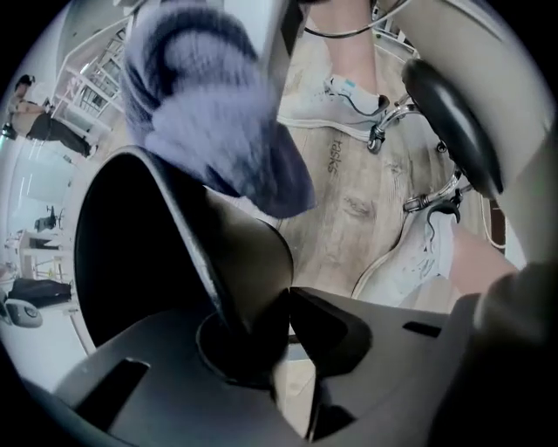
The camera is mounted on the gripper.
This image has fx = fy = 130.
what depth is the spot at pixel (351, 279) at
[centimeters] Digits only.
25.3
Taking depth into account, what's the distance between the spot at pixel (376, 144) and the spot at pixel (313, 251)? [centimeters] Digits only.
30.3
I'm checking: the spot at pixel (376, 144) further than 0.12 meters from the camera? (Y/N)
Y.
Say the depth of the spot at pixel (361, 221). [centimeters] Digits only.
26.5
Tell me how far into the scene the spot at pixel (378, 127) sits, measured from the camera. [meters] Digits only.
0.225
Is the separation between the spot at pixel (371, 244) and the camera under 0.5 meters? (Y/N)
Y.
